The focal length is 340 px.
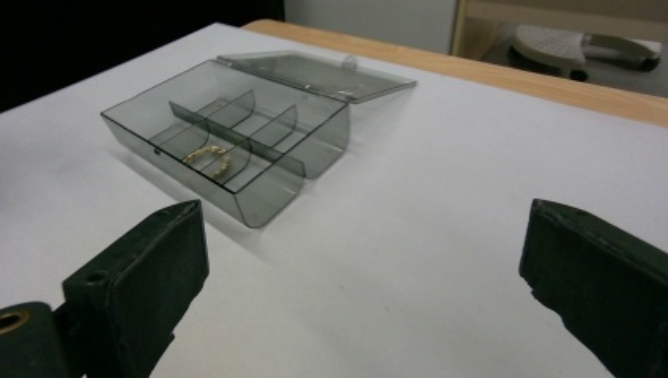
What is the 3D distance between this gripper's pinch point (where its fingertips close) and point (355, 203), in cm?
14.4

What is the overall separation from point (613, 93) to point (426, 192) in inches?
10.74

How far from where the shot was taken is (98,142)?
342 millimetres

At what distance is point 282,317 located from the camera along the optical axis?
19.6cm

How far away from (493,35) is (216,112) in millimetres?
1787

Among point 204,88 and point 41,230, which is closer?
point 41,230

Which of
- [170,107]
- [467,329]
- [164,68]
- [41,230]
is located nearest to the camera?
[467,329]

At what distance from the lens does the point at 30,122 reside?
0.382 metres

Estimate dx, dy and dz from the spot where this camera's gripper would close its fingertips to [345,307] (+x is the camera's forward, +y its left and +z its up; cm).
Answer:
(8.5, 0.2, -6.2)

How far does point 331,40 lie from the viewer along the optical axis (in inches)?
21.04

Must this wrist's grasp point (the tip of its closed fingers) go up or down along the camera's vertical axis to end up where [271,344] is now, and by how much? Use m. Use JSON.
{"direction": "down", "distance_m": 0.078}

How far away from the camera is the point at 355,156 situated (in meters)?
0.295

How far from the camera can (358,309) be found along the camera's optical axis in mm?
196

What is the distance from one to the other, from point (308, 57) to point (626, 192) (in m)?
0.354

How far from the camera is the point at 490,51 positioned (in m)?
1.730

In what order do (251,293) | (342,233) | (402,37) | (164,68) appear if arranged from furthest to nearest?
(402,37)
(164,68)
(342,233)
(251,293)

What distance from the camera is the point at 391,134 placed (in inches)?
12.35

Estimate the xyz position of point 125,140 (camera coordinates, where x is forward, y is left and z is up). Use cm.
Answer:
(30.2, 18.4, 4.2)

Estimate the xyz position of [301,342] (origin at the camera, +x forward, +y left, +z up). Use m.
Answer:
(0.185, 0.017, -0.084)

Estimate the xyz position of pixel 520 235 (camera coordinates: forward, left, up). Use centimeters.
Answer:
(22.5, -12.3, -3.1)

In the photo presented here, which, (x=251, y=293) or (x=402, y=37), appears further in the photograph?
(x=402, y=37)

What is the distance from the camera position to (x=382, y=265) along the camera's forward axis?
0.216 m

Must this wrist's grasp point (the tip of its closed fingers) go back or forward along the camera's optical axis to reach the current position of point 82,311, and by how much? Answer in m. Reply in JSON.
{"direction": "back", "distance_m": 0.055}

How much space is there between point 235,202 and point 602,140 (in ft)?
0.991

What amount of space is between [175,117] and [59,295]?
19.2 cm

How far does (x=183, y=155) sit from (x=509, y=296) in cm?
27.9

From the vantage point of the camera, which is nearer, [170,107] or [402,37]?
[170,107]
